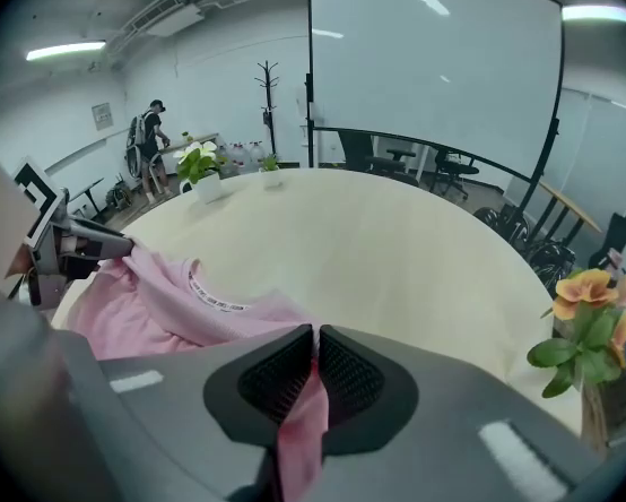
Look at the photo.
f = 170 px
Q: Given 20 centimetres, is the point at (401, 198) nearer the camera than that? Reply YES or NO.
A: NO
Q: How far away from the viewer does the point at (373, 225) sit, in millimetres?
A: Around 300 millimetres
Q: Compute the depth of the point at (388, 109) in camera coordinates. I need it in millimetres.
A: Around 609 millimetres
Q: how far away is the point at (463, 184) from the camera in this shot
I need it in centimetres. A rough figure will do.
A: Around 238 centimetres
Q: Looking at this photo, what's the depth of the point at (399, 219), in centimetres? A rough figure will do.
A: Around 31 centimetres
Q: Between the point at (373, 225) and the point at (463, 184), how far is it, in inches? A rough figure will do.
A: Around 140 inches
